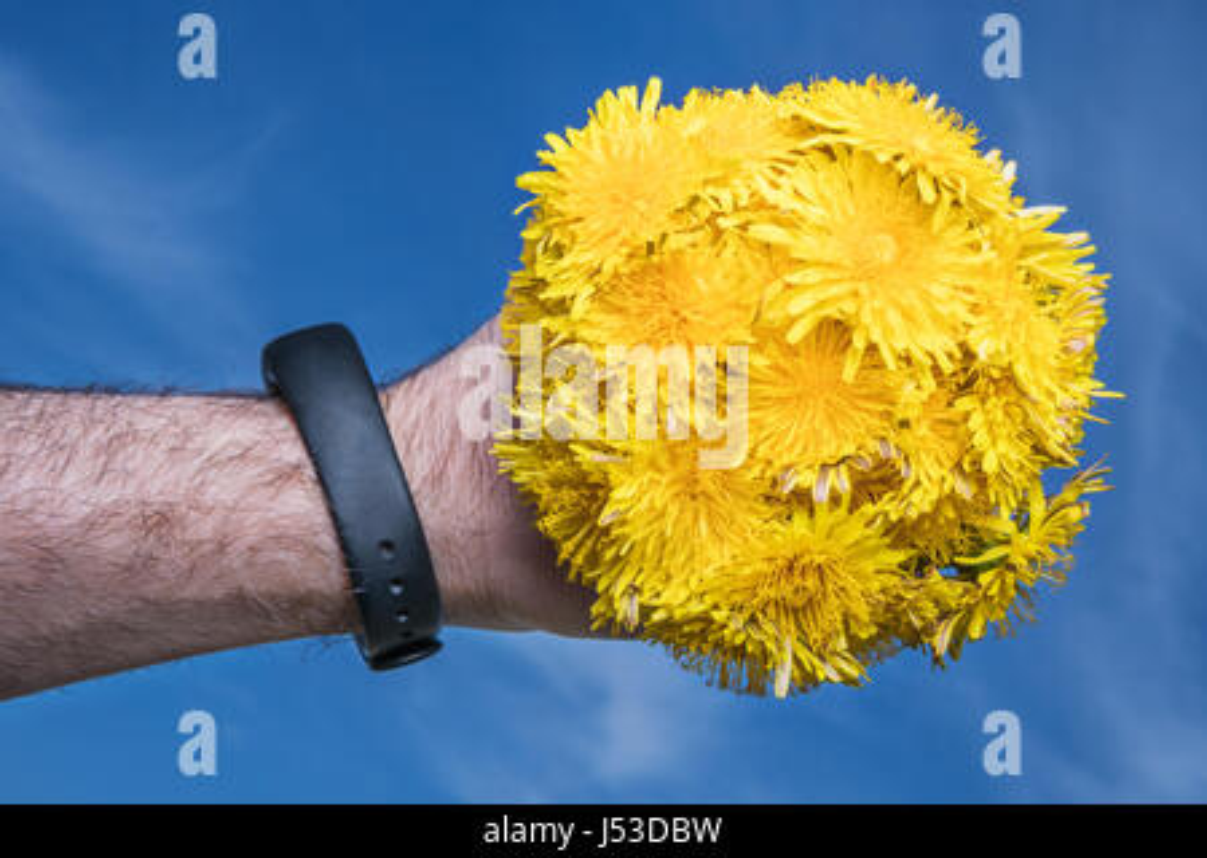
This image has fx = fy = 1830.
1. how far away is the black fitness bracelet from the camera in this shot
379 millimetres
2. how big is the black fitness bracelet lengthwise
73 millimetres
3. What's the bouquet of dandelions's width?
125 millimetres
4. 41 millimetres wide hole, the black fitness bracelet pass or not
Yes
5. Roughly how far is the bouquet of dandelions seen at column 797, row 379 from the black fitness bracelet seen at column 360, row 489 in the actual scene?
98 millimetres
